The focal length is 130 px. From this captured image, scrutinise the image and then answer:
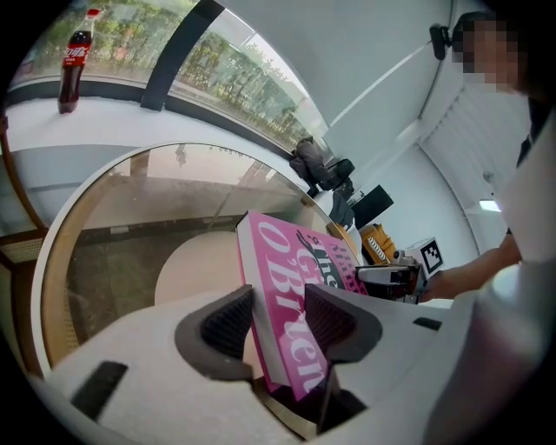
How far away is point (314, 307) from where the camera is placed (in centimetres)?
7.8

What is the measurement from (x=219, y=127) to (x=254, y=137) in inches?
8.22

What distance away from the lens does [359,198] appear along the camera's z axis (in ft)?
8.08

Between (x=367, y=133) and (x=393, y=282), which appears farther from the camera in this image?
(x=367, y=133)

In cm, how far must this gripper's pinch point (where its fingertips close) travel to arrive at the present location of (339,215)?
110.7

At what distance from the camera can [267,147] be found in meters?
0.75

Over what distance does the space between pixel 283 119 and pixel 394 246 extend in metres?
3.32

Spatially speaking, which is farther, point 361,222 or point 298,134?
point 361,222

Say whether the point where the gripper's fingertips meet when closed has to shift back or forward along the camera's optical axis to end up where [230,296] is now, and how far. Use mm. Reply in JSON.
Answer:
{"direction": "back", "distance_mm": 38}

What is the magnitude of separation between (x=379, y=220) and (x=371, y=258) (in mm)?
930

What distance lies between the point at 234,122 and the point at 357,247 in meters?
1.42

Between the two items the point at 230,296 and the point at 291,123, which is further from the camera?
the point at 291,123

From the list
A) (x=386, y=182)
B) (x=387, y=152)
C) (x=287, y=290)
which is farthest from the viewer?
(x=386, y=182)

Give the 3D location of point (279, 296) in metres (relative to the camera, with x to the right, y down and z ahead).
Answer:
(0.002, 0.059, 0.093)

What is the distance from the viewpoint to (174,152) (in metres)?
0.16

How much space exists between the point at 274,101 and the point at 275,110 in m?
0.06

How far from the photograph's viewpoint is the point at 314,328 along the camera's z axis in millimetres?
76

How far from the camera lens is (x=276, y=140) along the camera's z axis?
32.98 inches

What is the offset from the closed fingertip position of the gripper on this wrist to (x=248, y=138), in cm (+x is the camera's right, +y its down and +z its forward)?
(-15.9, -49.5, 51.9)

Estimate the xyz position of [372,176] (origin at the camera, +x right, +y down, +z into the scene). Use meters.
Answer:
(1.662, -0.772, 1.938)

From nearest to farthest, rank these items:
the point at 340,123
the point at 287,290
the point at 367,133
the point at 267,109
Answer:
the point at 287,290
the point at 267,109
the point at 340,123
the point at 367,133

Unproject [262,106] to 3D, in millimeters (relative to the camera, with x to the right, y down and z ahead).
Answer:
(-78, -624, 579)

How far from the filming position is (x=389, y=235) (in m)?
2.47

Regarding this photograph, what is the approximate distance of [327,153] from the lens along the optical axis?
1.07 m

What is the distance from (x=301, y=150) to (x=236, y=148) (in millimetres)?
536

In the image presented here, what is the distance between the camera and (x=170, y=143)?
150 millimetres

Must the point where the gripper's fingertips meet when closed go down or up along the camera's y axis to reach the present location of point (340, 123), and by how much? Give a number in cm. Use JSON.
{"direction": "up", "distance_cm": 72.7}
